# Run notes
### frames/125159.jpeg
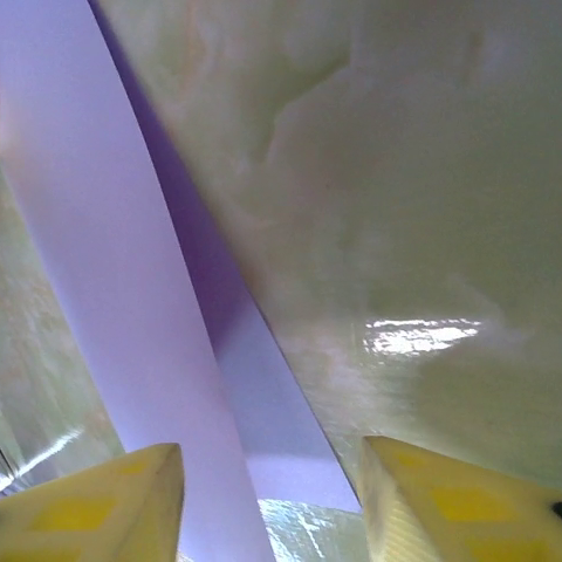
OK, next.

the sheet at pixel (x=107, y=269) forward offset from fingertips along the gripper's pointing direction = 7.6 cm
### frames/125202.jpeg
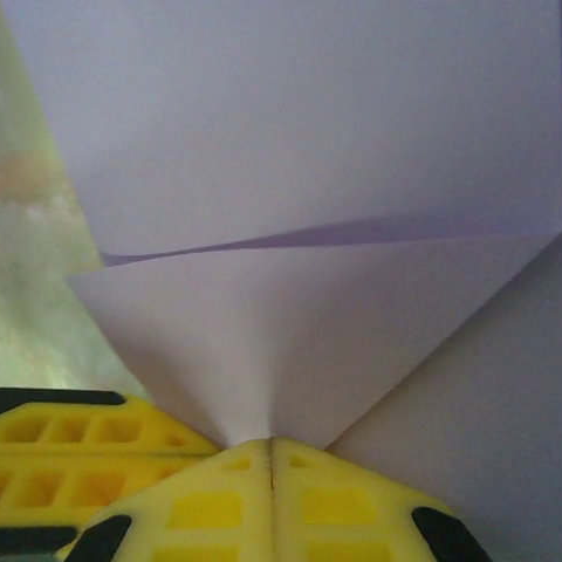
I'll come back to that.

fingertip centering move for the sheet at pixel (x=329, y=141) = 0.7 cm right and 6.4 cm up
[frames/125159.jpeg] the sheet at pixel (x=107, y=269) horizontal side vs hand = Left
